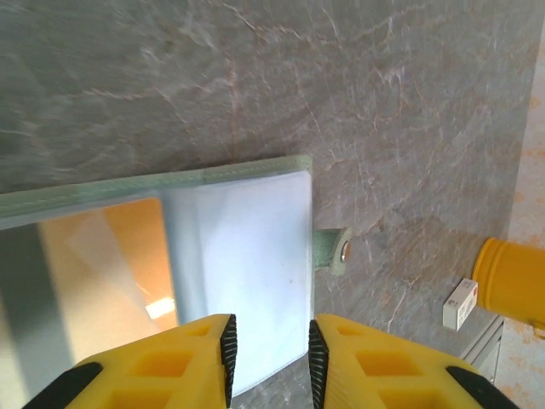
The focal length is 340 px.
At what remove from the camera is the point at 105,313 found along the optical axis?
10.8 centimetres

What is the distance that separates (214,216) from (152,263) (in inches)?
1.07

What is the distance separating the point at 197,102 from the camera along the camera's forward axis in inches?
5.02

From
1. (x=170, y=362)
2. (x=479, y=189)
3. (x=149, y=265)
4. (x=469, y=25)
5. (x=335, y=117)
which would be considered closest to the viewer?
(x=170, y=362)

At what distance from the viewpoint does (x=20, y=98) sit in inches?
3.64

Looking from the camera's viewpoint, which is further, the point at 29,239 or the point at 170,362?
the point at 29,239

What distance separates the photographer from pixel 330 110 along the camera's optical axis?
179mm

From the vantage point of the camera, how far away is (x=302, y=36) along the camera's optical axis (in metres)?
0.157

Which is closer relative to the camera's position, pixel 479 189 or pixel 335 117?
pixel 335 117

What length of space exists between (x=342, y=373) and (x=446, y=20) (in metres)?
0.279

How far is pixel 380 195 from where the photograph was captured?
229mm

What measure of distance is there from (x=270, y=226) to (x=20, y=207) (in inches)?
3.41

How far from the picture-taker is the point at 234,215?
13.1 centimetres

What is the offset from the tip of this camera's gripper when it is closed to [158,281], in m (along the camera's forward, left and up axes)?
(0.025, 0.040, 0.008)

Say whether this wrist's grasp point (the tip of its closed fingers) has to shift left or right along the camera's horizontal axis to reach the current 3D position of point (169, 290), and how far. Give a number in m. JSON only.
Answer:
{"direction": "left", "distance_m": 0.037}

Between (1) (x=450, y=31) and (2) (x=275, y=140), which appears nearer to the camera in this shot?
(2) (x=275, y=140)

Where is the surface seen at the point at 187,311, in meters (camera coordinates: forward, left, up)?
(0.128, 0.031, -0.041)

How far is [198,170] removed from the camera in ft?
0.423

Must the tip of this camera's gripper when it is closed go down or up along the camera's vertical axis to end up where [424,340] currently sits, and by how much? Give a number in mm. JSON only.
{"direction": "down", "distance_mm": 101}

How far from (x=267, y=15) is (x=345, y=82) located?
61mm

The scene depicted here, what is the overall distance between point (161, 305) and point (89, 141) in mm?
61

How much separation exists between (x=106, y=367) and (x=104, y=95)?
82mm

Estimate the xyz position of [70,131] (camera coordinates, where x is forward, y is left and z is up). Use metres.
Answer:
(0.102, 0.061, 0.023)

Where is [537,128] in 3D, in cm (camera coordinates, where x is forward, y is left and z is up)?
(47.4, -38.5, 11.0)

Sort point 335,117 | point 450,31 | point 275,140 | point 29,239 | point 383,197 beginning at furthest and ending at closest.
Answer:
1. point 450,31
2. point 383,197
3. point 335,117
4. point 275,140
5. point 29,239

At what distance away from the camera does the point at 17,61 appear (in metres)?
0.090

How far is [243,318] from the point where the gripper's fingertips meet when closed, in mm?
54
